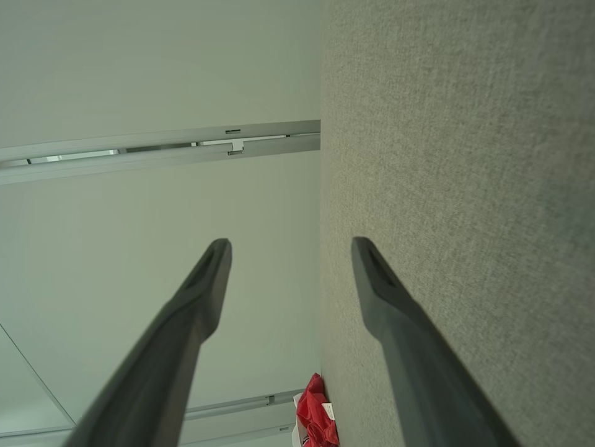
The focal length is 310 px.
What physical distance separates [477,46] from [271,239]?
27.04 inches

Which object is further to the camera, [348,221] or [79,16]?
[79,16]

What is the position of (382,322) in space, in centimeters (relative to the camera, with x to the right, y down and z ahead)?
(2.2, 2.6, 8.2)

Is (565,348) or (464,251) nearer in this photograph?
(565,348)

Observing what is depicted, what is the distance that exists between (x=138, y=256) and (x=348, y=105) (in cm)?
65.7

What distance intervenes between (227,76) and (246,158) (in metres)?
0.17

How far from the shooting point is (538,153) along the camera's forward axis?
108 millimetres

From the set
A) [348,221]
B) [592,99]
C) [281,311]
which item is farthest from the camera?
[281,311]

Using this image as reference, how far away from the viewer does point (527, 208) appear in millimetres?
115

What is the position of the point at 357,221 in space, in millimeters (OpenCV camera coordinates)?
(55, -2, 284)

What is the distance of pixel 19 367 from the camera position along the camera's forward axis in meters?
0.79

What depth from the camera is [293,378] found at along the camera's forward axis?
3.487ft

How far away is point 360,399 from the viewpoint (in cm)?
34.1

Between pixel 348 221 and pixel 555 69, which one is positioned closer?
pixel 555 69

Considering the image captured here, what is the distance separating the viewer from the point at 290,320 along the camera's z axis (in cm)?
93.2

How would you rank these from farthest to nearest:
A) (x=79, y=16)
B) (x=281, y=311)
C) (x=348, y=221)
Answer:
(x=281, y=311) → (x=79, y=16) → (x=348, y=221)

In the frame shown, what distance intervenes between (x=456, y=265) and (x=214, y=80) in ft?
1.91

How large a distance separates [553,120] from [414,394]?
0.10 metres

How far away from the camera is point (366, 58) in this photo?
222mm

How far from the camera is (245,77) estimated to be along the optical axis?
60.0 cm

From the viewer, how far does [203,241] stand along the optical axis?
75.1 cm

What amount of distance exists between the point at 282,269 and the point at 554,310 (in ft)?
2.45

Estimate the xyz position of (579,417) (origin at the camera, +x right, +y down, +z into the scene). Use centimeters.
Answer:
(9.8, 6.8, 10.6)
